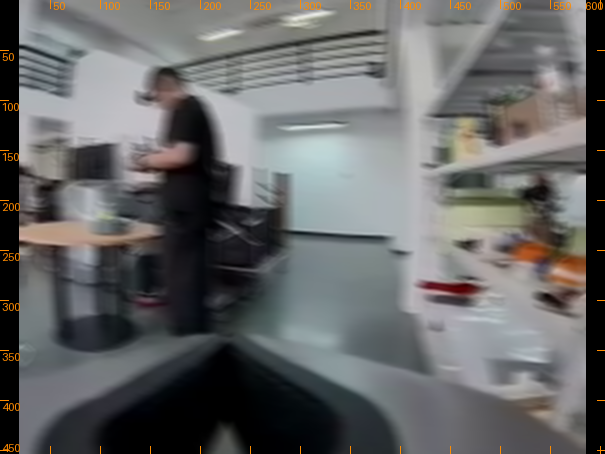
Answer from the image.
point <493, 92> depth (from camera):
1.53 metres
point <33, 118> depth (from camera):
3.67 metres
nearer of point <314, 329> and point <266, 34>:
Point <314, 329>
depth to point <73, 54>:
4.33 metres
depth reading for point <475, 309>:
1.75 metres
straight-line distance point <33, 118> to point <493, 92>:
6.18 metres
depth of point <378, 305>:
2.64 metres
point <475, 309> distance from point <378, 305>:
0.98 metres
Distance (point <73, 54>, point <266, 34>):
4.70 metres
